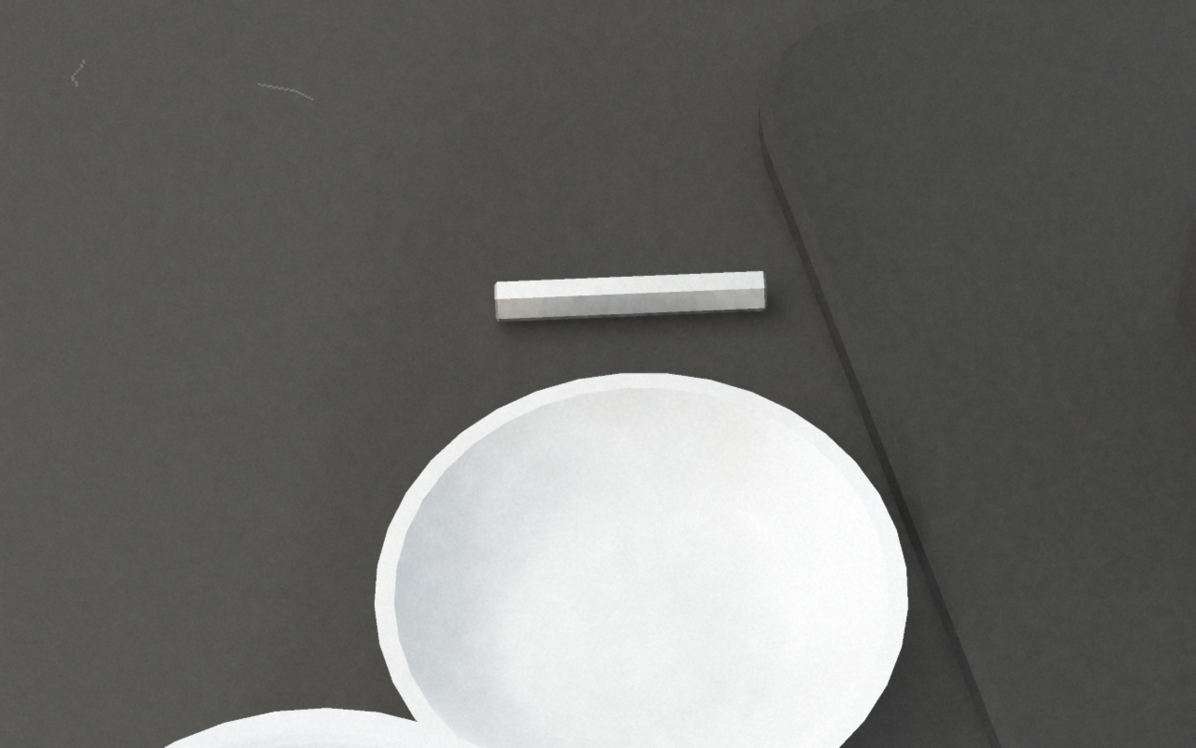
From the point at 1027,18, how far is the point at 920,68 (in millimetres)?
23

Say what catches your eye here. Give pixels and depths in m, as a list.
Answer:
- bowl (642, 575): 0.501 m

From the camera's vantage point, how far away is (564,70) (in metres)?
0.572

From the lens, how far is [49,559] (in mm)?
511

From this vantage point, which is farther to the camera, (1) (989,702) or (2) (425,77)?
(2) (425,77)

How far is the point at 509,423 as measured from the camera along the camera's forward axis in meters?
0.502

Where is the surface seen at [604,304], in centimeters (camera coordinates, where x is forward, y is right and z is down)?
(53.3, 0.1, -1.2)

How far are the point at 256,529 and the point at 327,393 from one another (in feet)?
0.097

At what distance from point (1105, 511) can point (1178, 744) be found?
0.043 m

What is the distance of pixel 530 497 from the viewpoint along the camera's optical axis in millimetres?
506

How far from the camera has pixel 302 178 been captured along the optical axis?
0.558m

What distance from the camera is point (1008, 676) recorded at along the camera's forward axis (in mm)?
481

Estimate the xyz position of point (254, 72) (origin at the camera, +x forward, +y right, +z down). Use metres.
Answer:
(0.574, -0.063, -0.055)

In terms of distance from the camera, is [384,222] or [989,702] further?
[384,222]

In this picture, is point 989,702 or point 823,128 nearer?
point 989,702

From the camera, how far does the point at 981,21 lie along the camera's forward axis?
1.848 feet

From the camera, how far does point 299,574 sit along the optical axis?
19.99 inches

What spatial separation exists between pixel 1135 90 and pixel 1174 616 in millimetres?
110
